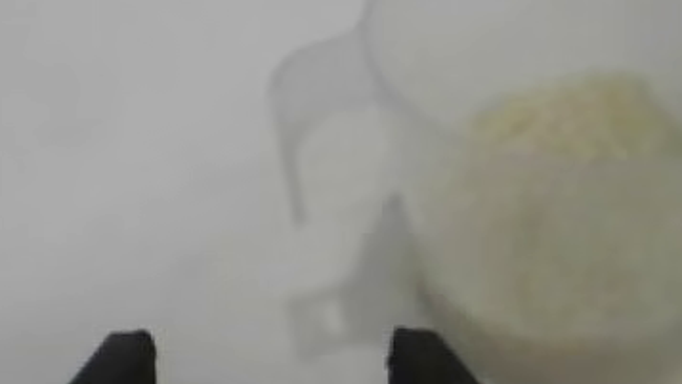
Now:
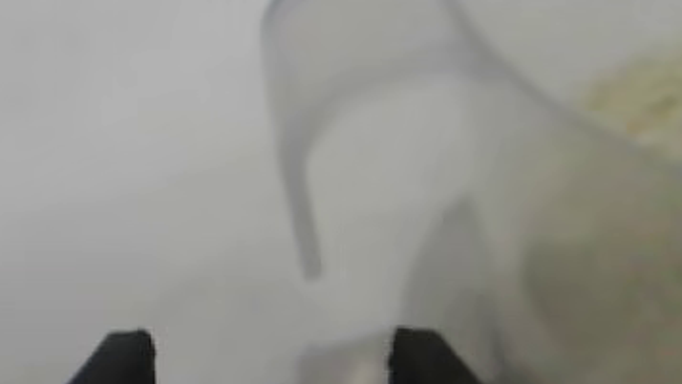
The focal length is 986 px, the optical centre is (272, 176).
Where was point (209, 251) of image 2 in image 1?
[217, 241]
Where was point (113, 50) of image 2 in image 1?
[133, 98]
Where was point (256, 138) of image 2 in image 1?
[247, 160]
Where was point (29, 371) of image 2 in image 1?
[91, 329]
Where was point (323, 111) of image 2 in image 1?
[296, 139]
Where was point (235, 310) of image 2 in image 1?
[239, 280]
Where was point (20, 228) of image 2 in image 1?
[74, 231]
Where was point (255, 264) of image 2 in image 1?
[251, 248]
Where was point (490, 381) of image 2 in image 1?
[417, 317]
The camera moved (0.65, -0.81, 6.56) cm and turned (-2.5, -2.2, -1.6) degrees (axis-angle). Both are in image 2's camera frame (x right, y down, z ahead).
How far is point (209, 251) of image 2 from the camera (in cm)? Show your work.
Match in image 1: (217, 241)
Lens distortion: small
Corrected for the turn = (217, 241) rotated by (2.5, 2.2, 1.6) degrees = (254, 197)
Shift in y = 197 - 251 = -54 px
Pixels from centre = 197 - 176 = 21 px
Depth = (focal length * move down - pixels from centre * move ahead) / shift = (986 * (-0.81) - 21 * 6.56) / (-54) = (-798.66 - 137.76) / (-54) = -936.42 / (-54) = 17.3 cm
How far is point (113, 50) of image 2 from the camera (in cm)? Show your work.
Match in image 1: (133, 98)
Lens distortion: small
Corrected for the turn = (133, 98) rotated by (2.5, 2.2, 1.6) degrees = (174, 52)
Shift in x = 174 - 113 = 61 px
Pixels from centre = 174 - 272 = -98 px
Depth = (focal length * move right - pixels from centre * move ahead) / shift = (986 * 0.65 - (-98) * 6.56) / 61 = (640.9 - (-642.88)) / 61 = 1283.78 / 61 = 21.0 cm
